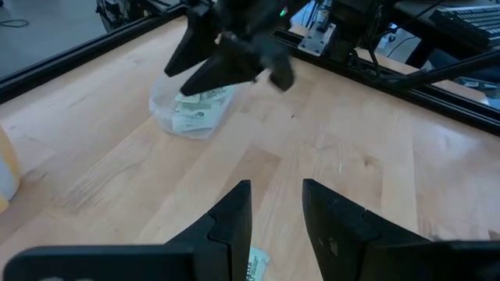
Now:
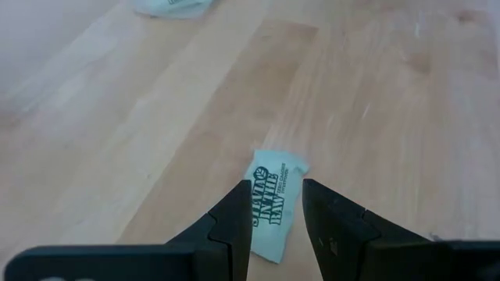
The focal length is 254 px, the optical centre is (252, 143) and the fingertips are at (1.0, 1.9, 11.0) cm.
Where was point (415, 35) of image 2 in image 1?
[339, 170]
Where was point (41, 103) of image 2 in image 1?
[95, 195]
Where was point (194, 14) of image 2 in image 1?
[203, 137]
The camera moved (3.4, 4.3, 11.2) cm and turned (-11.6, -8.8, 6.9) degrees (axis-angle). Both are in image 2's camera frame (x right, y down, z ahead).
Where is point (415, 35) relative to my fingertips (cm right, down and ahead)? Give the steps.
In image 1: (339, 170)
Lens distortion: small
Without the rotation = (339, 170) rotated by (11.6, 8.8, -6.9) degrees = (385, 105)
Shift in y = 105 − 35 = 70 px
Pixels from centre = 105 − 143 = -38 px
Depth = (focal length × move down − pixels from centre × move ahead) ÷ shift = (254 × 4.3 − (-38) × 11.2) ÷ 70 = (1092.2 − (-425.6)) ÷ 70 = 1517.8 ÷ 70 = 21.7 cm
Right of the camera ≈ 14.1 cm
Down from the camera ≈ -9.4 cm
Offset = (right, down, depth) − fingertips = (14.1, -9.4, 21.7) − (1.0, 1.9, 11.0) = (13.1, -11.3, 10.7) cm
Between the fingers? no
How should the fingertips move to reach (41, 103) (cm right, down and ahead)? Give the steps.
In image 1: (95, 195)
Lens distortion: small
Without the rotation = (95, 195) rotated by (11.6, 8.8, -6.9) degrees = (151, 155)
Shift in x = 151 − 41 = 110 px
Pixels from centre = 151 − 252 = -101 px
Depth = (focal length × move right − pixels from centre × move ahead) ÷ shift = (254 × 3.4 − (-101) × 11.2) ÷ 110 = (863.6 − (-1131.2)) ÷ 110 = 1994.8 ÷ 110 = 18.1 cm
Right of the camera ≈ -15.2 cm
Down from the camera ≈ -2.9 cm
Offset = (right, down, depth) − fingertips = (-15.2, -2.9, 18.1) − (1.0, 1.9, 11.0) = (-16.2, -4.8, 7.1) cm
Between the fingers? no
